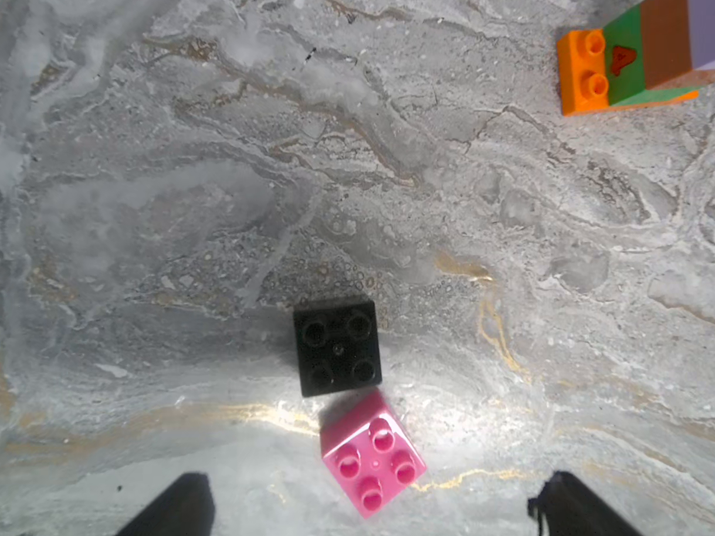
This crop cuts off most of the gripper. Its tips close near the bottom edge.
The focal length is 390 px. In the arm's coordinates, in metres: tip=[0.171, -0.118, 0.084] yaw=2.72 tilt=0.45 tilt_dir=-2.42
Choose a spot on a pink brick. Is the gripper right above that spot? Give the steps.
Pink brick: pixel (373, 455)
Spot straight below the gripper: (348, 400)
Error right in the image ~ 0.010 m
Error up in the image ~ -0.023 m
Image right, in the arm's axes = (cos(yaw), sin(yaw)) = (cos(2.72), sin(2.72)) = (-0.912, 0.409)
Image up, in the arm's axes = (-sin(yaw), cos(yaw)) = (-0.409, -0.912)
Move = error right * image right + error up * image up = 0.010 * (-0.912, 0.409) + (-0.023) * (-0.409, -0.912) = (0.000, 0.025) m
New position = tip + move = (0.171, -0.118) + (0.000, 0.025) = (0.171, -0.093) m
Length of the move = sqrt(0.000**2 + 0.025**2) = 0.025 m
Lined up (within 0.02 m)? 0.025 >= 0.02, so no
